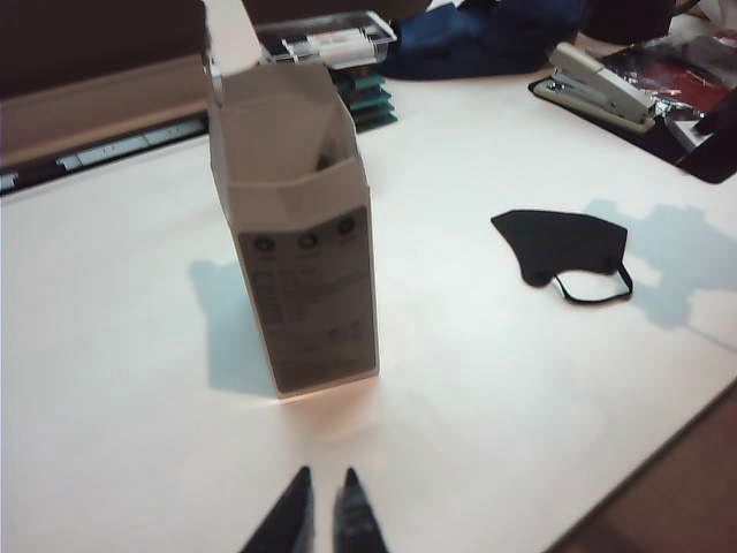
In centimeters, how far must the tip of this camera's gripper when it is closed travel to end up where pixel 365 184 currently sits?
20.6

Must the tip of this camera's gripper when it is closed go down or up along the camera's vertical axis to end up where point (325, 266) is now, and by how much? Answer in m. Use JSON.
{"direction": "up", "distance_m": 0.044}

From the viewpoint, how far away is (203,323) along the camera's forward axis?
0.436 meters

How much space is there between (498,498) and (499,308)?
165 millimetres

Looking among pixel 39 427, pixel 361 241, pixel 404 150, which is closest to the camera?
pixel 361 241

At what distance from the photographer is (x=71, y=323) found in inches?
17.10

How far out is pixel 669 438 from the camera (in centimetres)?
36.9

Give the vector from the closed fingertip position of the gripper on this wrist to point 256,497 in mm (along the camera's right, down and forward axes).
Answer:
(-69, 102, 241)

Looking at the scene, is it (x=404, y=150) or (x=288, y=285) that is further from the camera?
(x=404, y=150)

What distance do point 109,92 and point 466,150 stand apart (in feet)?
1.439

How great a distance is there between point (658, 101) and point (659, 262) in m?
0.313

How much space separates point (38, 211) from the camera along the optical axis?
1.762 feet

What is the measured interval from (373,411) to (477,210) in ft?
0.856

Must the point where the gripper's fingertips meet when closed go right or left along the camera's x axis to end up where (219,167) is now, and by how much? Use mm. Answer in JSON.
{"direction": "left", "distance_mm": 72}

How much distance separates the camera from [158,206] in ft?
1.785

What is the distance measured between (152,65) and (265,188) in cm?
51.8

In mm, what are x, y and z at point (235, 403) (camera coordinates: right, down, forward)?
(-105, 92, 383)

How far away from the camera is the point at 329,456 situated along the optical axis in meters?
0.356

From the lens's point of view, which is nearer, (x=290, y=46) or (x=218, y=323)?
(x=218, y=323)

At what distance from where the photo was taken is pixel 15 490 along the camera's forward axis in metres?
0.337

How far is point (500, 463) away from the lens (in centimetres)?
35.4

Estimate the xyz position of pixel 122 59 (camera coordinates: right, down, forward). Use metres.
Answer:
(-0.320, -0.274, 0.658)

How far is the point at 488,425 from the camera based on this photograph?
1.226 feet

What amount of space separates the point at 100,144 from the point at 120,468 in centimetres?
43.0

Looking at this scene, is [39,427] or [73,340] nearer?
[39,427]

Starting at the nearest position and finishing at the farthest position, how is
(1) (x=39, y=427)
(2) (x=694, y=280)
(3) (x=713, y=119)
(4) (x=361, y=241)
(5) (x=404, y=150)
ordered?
(4) (x=361, y=241) < (1) (x=39, y=427) < (3) (x=713, y=119) < (2) (x=694, y=280) < (5) (x=404, y=150)

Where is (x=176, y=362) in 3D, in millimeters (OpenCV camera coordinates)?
(-157, 66, 408)
